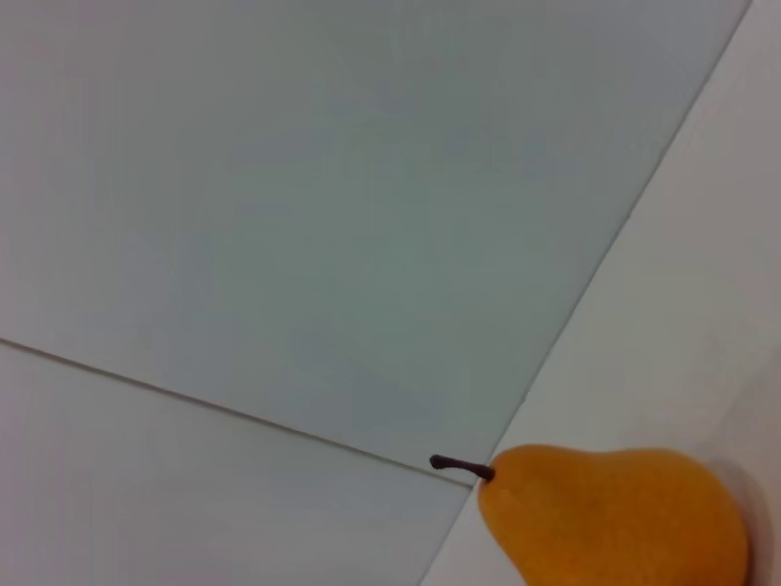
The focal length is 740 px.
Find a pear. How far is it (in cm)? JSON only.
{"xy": [616, 514], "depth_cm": 21.3}
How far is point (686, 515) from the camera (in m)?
0.22
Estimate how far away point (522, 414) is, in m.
0.45
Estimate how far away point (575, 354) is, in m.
0.41
